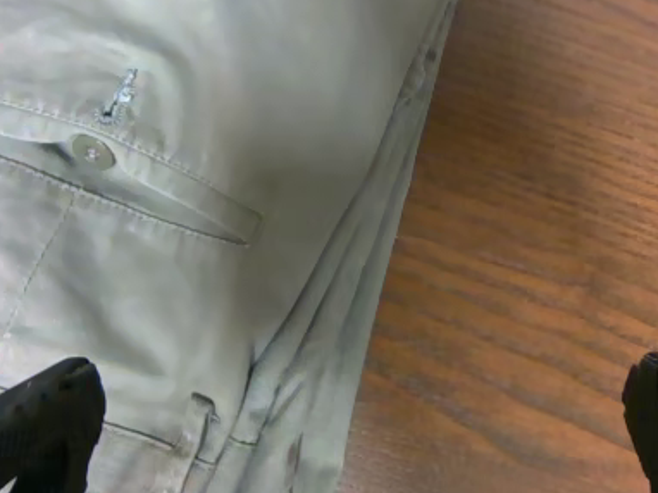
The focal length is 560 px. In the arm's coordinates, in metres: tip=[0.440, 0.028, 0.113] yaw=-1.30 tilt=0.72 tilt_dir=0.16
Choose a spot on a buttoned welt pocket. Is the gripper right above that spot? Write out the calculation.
Buttoned welt pocket: at (78, 161)
Going straight down, the gripper lands at: (332, 361)
Error right in the picture ≈ -0.090 m
Error up in the picture ≈ 0.067 m
Picture right, in the arm's axes = (cos(yaw), sin(yaw)) = (cos(-1.30), sin(-1.30)) = (0.267, -0.964)
Picture up, in the arm's axes = (-sin(yaw), cos(yaw)) = (0.964, 0.267)
Move = error right * picture right + error up * picture up = -0.090 * (0.267, -0.964) + 0.067 * (0.964, 0.267) = (0.041, 0.105) m
New position = tip + move = (0.440, 0.028) + (0.041, 0.105) = (0.481, 0.133) m
Length of the move = sqrt(0.041^2 + 0.105^2) = 0.113 m
Lined up (within 0.02 m)? 0.113 >= 0.02, so no
